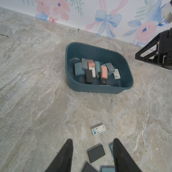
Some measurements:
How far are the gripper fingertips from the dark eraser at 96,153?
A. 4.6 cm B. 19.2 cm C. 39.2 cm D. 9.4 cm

B

